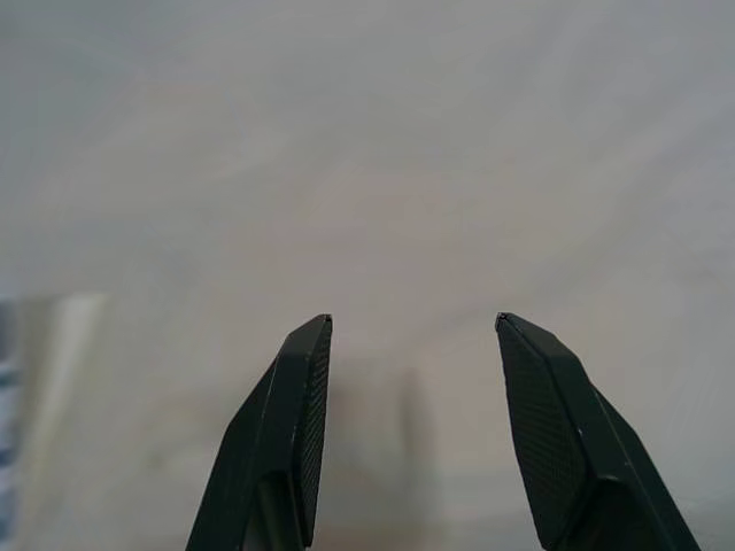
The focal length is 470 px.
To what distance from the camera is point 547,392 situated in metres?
0.08

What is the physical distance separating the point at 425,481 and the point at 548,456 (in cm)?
14.3

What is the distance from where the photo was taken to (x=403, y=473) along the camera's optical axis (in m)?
0.21

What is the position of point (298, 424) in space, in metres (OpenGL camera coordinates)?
(-0.011, -0.023, -0.071)

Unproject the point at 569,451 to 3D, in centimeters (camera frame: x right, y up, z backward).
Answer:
(3.0, -2.7, -7.0)

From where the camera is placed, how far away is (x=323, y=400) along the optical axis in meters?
0.09

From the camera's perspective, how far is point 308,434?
0.08 meters

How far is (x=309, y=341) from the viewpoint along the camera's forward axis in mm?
89

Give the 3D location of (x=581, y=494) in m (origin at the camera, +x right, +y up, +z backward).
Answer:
(0.031, -0.032, -0.067)

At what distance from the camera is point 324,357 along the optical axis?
9.7 centimetres

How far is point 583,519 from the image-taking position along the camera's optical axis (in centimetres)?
6.9

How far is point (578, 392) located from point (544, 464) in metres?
0.01

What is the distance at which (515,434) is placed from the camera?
0.313 feet

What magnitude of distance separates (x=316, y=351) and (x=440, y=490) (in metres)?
0.14

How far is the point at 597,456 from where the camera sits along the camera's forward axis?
0.217 feet
